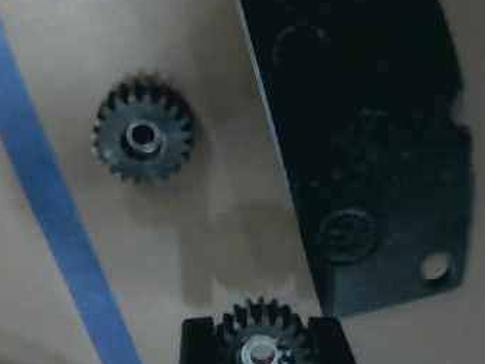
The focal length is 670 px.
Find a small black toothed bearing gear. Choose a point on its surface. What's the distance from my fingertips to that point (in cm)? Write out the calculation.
Where the fingertips would meet: pixel (259, 359), depth ≈ 16.0 cm
Small black toothed bearing gear: pixel (141, 133), depth ≈ 14.5 cm
Ahead = object depth − fingertip depth = 14.5 − 16.0 = -1.5 cm
Right of the fingertips ≈ -2.7 cm
Down from the fingertips ≈ -5.5 cm
Straight-line distance = √(ahead² + right² + down²) = √((-1.5)² + (-2.7)² + (-5.5)²) = 6.3 cm
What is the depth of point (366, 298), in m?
0.158
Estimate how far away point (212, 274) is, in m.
0.166
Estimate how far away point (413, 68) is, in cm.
13.9
